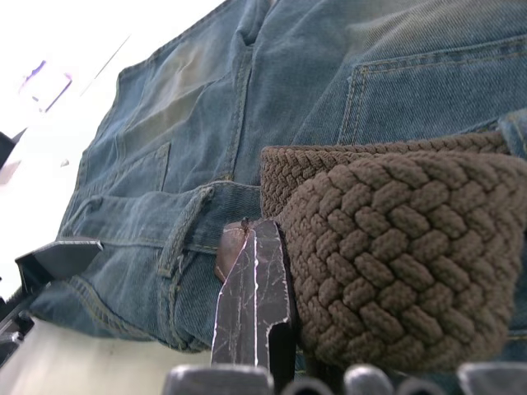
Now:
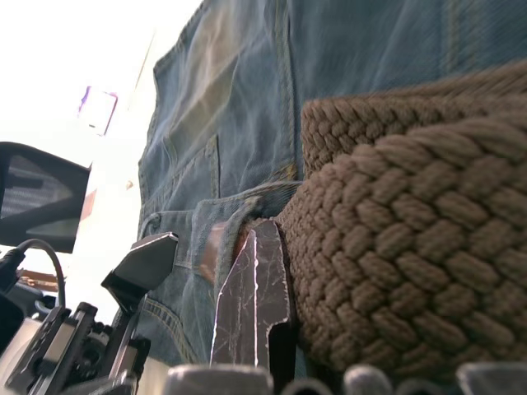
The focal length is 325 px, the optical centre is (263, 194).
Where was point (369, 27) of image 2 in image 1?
[303, 94]
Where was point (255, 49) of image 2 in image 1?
[220, 85]
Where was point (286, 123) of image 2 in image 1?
[231, 145]
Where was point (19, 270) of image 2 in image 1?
out of view
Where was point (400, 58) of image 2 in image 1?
[317, 119]
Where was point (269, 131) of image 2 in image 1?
[217, 148]
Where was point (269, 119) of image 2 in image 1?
[219, 139]
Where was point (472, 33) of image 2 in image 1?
[357, 115]
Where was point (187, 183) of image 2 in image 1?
[131, 177]
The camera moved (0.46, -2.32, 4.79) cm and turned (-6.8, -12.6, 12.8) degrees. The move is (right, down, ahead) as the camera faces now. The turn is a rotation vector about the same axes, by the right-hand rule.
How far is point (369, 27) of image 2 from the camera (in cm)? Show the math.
In image 1: (303, 94)
Lens distortion: small
Without the rotation = (303, 94) rotated by (6.8, 12.6, -12.8) degrees = (351, 29)
Parallax in x = 351 - 369 = -18 px
Pixels from centre = 351 - 263 = 88 px
Depth = (focal length * move right - pixels from centre * move ahead) / parallax = (325 * 0.46 - 88 * 4.79) / (-18) = (149.5 - 421.52) / (-18) = -272.02 / (-18) = 15.1 cm
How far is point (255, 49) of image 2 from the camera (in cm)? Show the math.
In image 1: (220, 85)
Lens distortion: small
Without the rotation = (220, 85) rotated by (6.8, 12.6, -12.8) degrees = (263, 47)
Parallax in x = 263 - 255 = 8 px, too small to triangulate
Depth ≈ 23.6 cm
